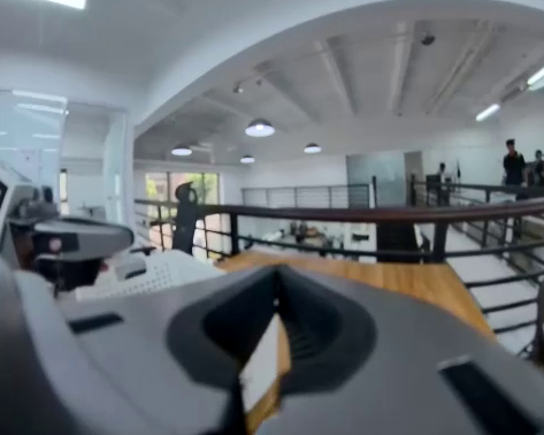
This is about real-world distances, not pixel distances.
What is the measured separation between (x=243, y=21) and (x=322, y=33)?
73.6 cm

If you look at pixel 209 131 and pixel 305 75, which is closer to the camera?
pixel 305 75

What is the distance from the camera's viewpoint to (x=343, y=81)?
128.26 inches

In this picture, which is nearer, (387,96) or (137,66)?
(137,66)

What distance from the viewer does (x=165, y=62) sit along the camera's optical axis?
1574 millimetres

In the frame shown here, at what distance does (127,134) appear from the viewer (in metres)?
1.936

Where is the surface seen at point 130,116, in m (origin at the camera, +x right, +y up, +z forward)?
(-2.210, 1.423, 1.904)

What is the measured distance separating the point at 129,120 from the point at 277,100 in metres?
3.916

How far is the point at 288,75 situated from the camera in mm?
3177

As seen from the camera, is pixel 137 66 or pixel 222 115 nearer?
pixel 137 66

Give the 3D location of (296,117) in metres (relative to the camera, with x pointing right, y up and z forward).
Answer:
(0.884, 3.567, 5.487)

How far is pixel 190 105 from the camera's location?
3941 millimetres

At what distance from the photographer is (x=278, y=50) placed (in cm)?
89.7

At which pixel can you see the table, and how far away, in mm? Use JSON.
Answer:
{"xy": [410, 283], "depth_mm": 538}

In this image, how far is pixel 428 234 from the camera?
3.586m

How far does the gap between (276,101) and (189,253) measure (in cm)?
486.0

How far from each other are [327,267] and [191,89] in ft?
6.319

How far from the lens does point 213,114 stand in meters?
4.678
